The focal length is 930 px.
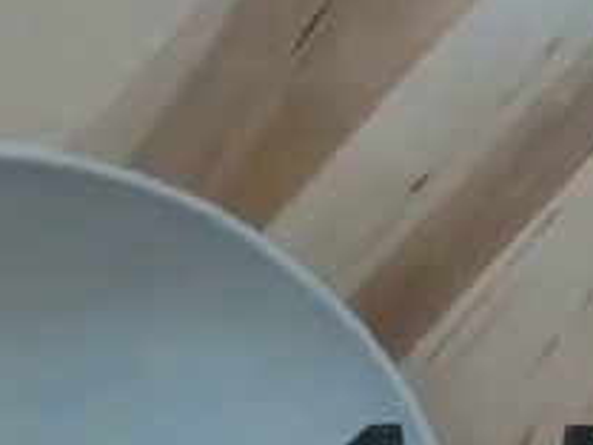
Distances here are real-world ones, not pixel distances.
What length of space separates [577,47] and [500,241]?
4.8cm

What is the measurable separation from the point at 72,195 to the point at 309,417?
7.2 cm

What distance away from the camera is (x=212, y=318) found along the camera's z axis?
0.685 ft

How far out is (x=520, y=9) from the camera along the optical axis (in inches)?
8.39

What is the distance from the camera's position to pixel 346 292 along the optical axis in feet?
0.709

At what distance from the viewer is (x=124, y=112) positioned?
0.705 ft

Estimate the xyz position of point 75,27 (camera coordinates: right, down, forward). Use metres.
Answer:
(-0.047, -0.042, 0.214)

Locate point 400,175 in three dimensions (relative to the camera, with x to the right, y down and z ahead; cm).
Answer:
(2.5, -1.1, 21.5)

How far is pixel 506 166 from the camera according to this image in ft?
0.703

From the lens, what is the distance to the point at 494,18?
213mm

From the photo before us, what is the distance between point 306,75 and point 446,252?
0.051m

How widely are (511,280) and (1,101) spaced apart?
4.79 inches

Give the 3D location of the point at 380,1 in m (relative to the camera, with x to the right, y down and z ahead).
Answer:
(0.020, -0.050, 0.213)

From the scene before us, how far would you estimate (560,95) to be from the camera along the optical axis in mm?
214

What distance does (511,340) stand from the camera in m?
0.216

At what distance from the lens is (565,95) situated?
21.4cm

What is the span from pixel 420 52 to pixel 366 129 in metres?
0.021

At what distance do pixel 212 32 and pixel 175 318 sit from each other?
0.064 meters
